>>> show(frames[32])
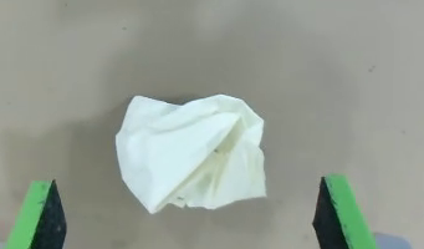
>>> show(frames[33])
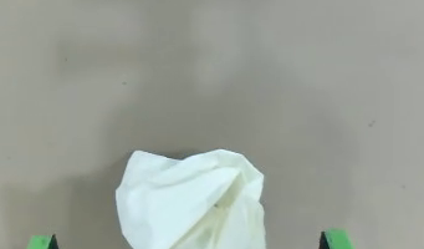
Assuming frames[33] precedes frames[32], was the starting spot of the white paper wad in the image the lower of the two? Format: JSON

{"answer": "yes"}

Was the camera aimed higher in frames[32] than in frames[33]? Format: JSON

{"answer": "no"}

